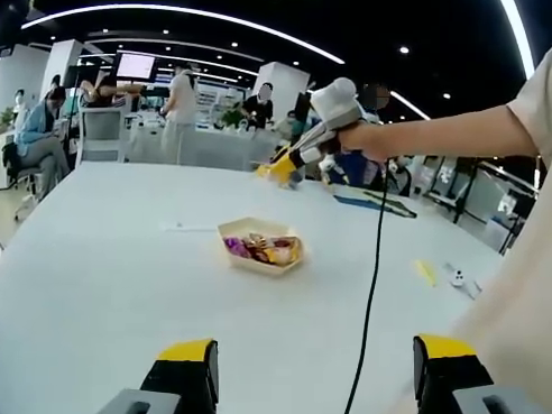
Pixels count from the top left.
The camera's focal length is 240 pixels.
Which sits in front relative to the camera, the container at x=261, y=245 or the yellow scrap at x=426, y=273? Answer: The container.
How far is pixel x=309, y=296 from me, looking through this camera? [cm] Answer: 42.5 centimeters.
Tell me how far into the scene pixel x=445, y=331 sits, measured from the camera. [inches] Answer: 14.5 inches.
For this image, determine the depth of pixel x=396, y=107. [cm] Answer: 494.9 centimeters.
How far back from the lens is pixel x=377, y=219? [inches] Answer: 39.9 inches.
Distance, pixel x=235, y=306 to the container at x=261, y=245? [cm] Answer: 17.9 centimeters.
